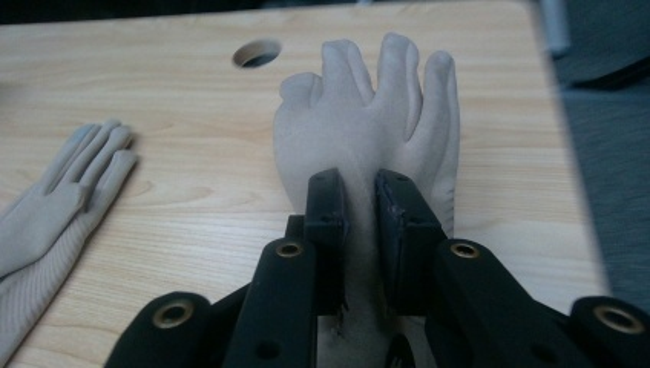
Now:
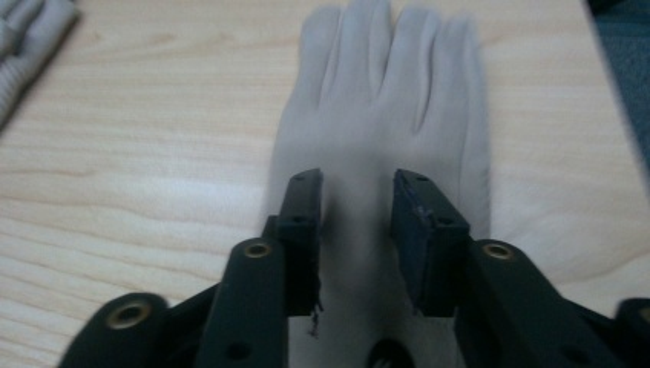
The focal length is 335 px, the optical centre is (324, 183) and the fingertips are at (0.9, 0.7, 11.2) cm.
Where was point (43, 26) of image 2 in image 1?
[109, 179]
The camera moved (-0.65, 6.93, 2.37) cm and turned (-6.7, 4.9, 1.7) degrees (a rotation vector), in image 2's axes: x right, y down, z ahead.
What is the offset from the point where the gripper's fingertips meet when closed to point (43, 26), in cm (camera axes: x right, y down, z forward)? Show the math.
Same point in image 1: (109, 179)
Lens distortion: small
Without the rotation = (109, 179) rotated by (6.7, -4.9, -1.7) degrees = (64, 145)
Disparity in y = 145 - 26 = 119 px
Pixels from centre = 145 - 183 = -38 px
Depth = (focal length * move down - pixels from centre * move ahead) / disparity = (335 * 6.93 - (-38) * 2.37) / 119 = (2321.55 - (-90.06)) / 119 = 2411.61 / 119 = 20.3 cm
Right of the camera: about -17.2 cm
Down from the camera: about -9.6 cm
From the fingertips = (right, down, depth) - fingertips = (-17.2, -9.6, 20.3) - (0.9, 0.7, 11.2) = (-18.1, -10.3, 9.1) cm
Between the fingers? no
